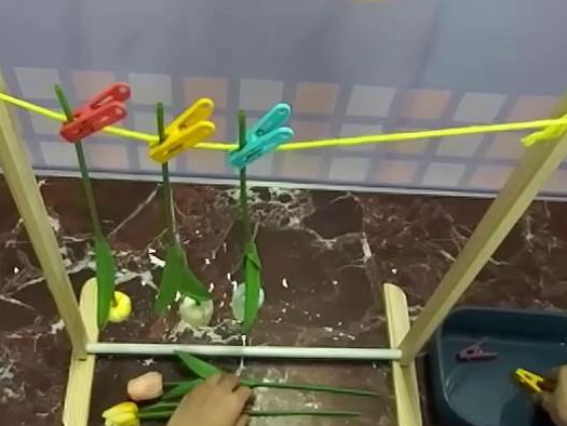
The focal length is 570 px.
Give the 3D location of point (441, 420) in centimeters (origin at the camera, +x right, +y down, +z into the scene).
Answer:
(20.5, 27.0, 72.9)

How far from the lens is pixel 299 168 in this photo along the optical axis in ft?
3.111

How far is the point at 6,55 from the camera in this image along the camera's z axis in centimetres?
76.7

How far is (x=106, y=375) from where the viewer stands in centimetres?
70.3

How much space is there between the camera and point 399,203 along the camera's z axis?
94.0 centimetres

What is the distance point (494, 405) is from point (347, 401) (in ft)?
0.630

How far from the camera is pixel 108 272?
2.643 feet

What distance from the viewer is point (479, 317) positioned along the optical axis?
2.668 ft

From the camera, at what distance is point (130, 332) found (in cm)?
75.2

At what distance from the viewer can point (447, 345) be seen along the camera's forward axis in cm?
78.5

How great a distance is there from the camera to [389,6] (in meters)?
0.741

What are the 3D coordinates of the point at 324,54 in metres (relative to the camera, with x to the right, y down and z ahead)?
(0.051, -0.203, 0.785)

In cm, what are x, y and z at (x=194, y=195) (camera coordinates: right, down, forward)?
(-14.2, -2.6, 90.3)
